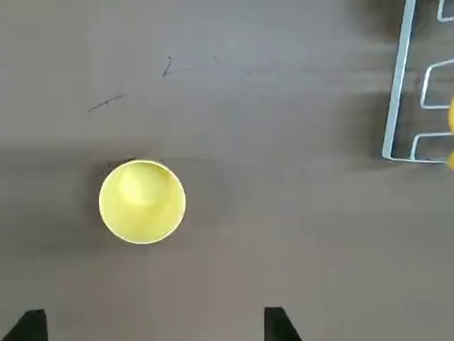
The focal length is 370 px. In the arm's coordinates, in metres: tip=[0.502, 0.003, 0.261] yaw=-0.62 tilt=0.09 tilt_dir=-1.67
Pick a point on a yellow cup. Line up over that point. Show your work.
Yellow cup: at (142, 201)
Where the gripper would land: (161, 192)
Gap right in the image ≈ -0.020 m
Gap up in the image ≈ -0.010 m
Image right, in the arm's axes = (cos(yaw), sin(yaw)) = (cos(-0.62), sin(-0.62)) = (0.814, -0.581)
Image up, in the arm's axes = (-sin(yaw), cos(yaw)) = (0.581, 0.814)
Move = gap right × image right + gap up × image up = -0.020 × (0.814, -0.581) + (-0.010) × (0.581, 0.814) = (-0.022, 0.003) m
New position = tip + move = (0.502, 0.003) + (-0.022, 0.003) = (0.480, 0.006) m
Length of the move = √((-0.022)² + 0.003²) = 0.022 m
Already lined up (within 0.02 m)? 0.022 ≥ 0.02, so no
